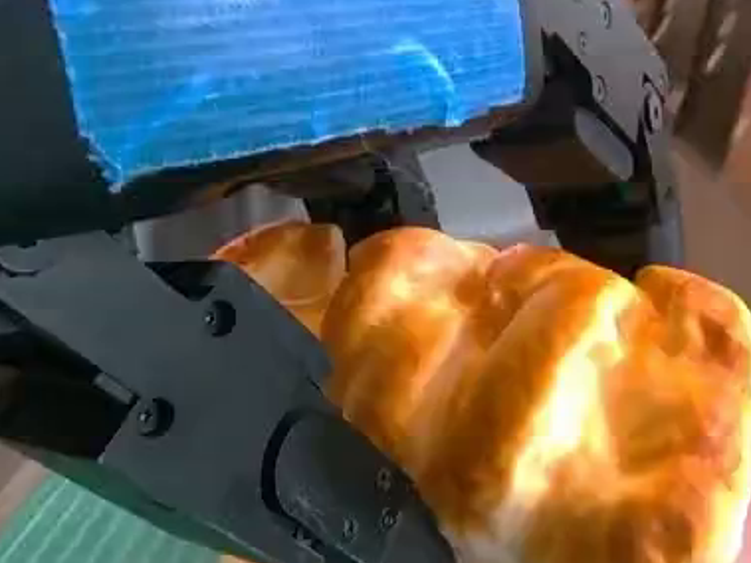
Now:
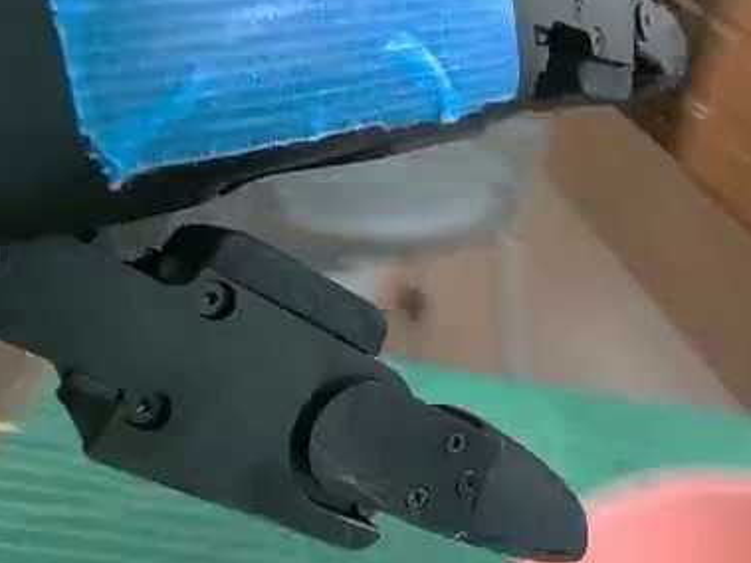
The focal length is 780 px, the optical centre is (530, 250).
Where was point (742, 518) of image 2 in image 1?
out of view
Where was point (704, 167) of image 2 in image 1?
[749, 187]
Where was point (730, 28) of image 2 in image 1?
out of view
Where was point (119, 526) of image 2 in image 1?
hidden
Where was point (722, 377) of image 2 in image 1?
out of view
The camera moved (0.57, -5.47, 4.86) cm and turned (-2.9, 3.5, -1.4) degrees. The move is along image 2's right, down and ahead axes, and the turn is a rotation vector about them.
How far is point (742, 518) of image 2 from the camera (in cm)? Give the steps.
Match in image 1: out of view, so can't triangulate
Depth ~ 29.5 cm
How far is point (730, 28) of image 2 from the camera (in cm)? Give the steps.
Match in image 1: out of view, so can't triangulate
Depth ~ 248.9 cm
